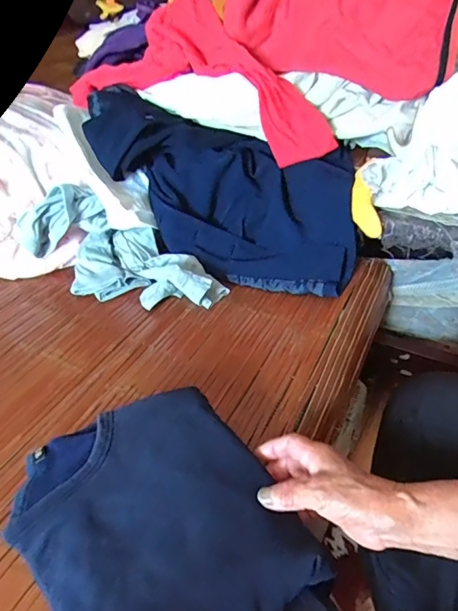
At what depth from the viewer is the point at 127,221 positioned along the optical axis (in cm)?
74.5

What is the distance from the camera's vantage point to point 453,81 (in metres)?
0.65

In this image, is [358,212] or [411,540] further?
[358,212]

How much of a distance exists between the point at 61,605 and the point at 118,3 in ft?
7.33

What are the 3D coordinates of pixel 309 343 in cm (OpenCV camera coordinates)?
(11.0, 5.2, 60.3)

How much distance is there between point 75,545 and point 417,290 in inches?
24.71

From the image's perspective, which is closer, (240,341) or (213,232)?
(240,341)

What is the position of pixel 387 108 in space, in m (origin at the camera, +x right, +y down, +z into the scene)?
(0.264, -0.328, 0.734)

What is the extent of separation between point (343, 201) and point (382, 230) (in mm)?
89

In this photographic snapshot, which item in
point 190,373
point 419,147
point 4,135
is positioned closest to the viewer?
point 190,373

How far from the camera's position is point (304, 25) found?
738 mm

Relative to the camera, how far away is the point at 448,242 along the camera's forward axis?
0.66m

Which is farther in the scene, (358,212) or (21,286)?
(21,286)

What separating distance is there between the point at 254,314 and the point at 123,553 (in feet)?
1.26

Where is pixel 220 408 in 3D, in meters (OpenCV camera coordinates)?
(-0.010, 0.128, 0.549)

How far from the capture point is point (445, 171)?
66.1 cm

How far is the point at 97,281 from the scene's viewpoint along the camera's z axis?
2.396 feet

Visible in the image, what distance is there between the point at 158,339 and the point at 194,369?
0.09 m

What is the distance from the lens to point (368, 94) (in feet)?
2.42

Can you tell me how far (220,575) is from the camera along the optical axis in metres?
0.37

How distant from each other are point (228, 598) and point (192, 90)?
0.72 metres

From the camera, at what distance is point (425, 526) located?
351 mm

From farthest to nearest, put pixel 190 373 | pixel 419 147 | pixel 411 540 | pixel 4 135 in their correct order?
pixel 4 135 → pixel 419 147 → pixel 190 373 → pixel 411 540
